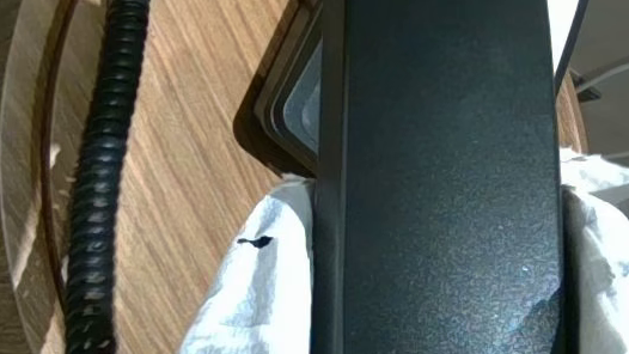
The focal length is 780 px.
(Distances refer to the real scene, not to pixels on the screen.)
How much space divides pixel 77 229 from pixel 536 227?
21.2cm

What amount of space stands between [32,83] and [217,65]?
87 mm

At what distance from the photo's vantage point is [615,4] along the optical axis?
76.7 cm

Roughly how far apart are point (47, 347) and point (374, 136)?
0.21 m

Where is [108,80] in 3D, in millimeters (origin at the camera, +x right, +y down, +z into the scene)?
(-76, -36, 302)

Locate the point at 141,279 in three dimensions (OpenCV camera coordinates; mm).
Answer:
(-69, 41, 316)

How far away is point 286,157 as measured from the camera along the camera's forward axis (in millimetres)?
370

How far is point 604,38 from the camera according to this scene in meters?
0.84

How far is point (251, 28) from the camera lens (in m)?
0.37

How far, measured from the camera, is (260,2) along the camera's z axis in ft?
1.22

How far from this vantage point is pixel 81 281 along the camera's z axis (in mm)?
275

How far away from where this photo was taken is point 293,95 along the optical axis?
342mm

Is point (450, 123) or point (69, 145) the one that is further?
point (69, 145)

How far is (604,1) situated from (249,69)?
51.6 cm

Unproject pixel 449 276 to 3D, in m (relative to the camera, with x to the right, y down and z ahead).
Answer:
(0.018, 0.013, 0.100)

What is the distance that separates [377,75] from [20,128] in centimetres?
20.8

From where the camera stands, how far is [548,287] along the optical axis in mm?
99

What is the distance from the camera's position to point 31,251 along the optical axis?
0.923 feet

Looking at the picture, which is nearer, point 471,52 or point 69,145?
point 471,52

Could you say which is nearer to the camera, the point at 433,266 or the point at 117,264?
the point at 433,266
